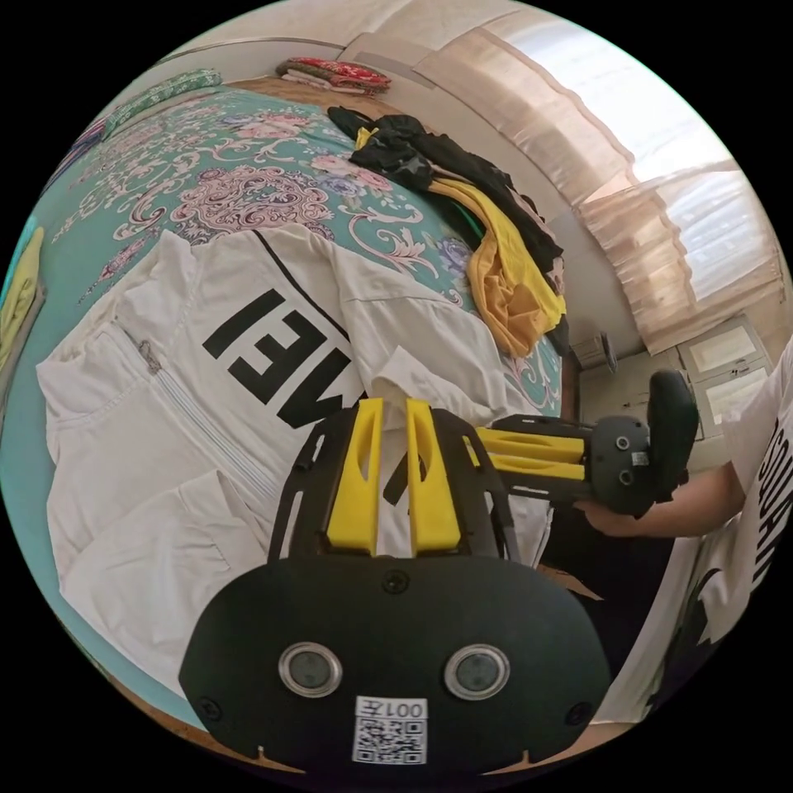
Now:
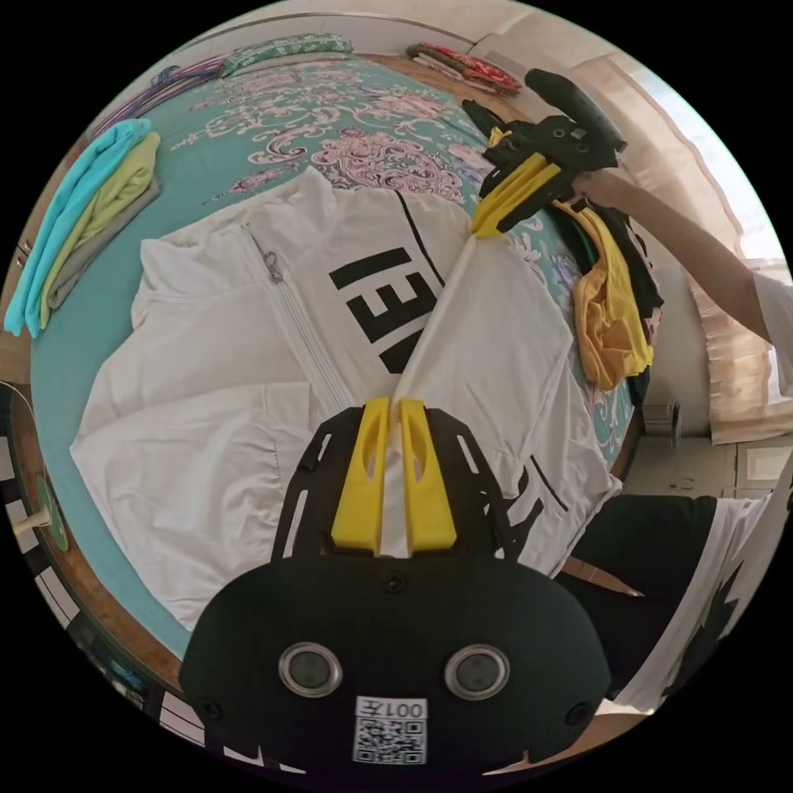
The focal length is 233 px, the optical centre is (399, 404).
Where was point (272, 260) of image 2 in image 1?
[146, 349]
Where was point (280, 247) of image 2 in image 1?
[150, 333]
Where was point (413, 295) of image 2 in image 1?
[295, 336]
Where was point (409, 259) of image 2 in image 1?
[282, 299]
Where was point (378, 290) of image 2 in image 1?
[257, 344]
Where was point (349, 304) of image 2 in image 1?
[231, 370]
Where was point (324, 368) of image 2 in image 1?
[227, 447]
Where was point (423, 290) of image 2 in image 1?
[304, 328]
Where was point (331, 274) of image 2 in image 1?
[205, 345]
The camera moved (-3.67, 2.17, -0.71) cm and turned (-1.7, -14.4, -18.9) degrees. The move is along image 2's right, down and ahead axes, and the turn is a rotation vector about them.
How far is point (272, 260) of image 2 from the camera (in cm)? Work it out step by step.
Same point in image 1: (146, 349)
Lens distortion: too large to triangulate
Depth by eye ≈ 18.3 cm
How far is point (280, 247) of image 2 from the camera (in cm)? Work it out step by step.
Same point in image 1: (150, 333)
Lens distortion: too large to triangulate
Depth by eye ≈ 18.2 cm
